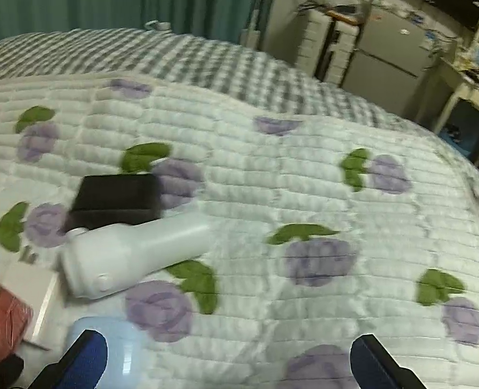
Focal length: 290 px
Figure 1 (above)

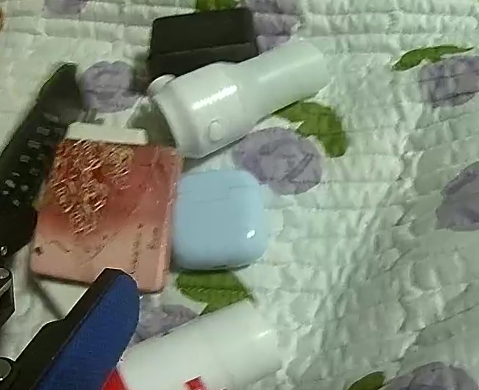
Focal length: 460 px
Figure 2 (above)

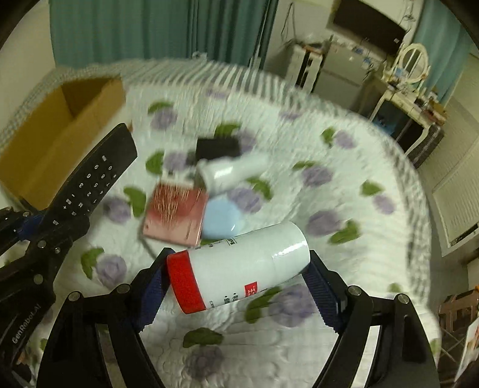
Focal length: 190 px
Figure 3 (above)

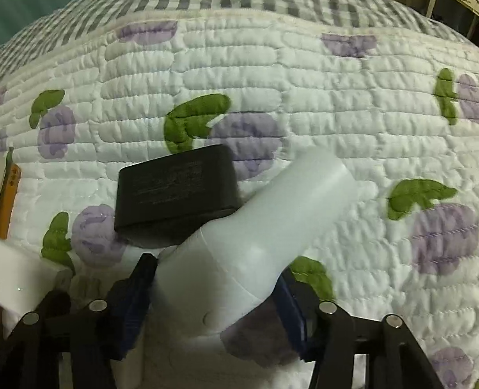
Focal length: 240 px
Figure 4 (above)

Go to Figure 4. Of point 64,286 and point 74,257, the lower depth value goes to point 64,286.
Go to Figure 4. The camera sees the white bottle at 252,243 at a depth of 8.9 centimeters.
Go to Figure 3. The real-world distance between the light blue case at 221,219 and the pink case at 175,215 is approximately 5.4 centimeters.
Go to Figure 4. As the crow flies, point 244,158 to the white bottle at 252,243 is 6.7 centimeters.
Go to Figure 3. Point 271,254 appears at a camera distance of 9.2 centimeters.
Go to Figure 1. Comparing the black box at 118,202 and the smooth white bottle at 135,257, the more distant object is the black box.
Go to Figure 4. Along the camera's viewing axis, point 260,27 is 12.8 centimeters out.
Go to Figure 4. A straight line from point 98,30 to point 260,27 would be 12.2 centimeters long.
